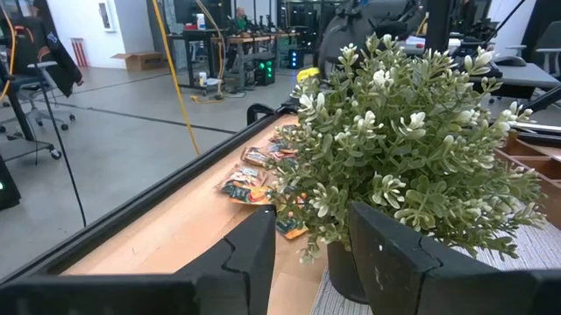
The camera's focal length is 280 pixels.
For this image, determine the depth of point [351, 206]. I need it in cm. Approximately 10cm.
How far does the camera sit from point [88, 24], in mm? It's about 5267mm away.
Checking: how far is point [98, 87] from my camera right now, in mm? Approximately 4592mm.
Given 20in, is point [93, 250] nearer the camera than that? yes
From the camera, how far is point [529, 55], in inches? That's 140in.
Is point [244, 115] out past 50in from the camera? yes
